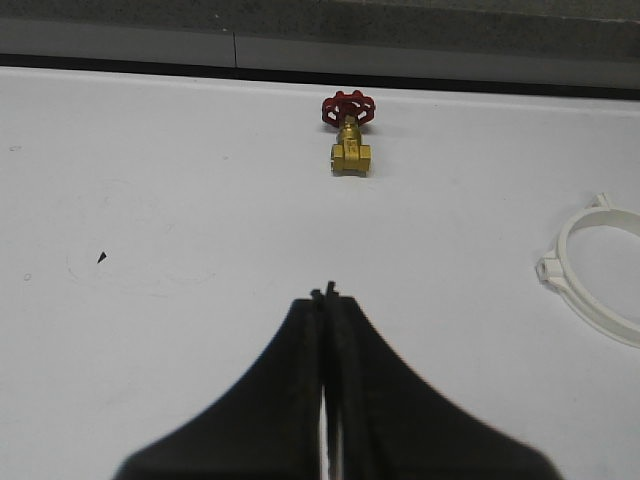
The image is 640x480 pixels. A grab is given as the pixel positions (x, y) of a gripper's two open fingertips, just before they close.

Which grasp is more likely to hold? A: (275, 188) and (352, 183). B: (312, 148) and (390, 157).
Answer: B

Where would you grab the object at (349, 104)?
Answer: [[325, 134], [370, 134]]

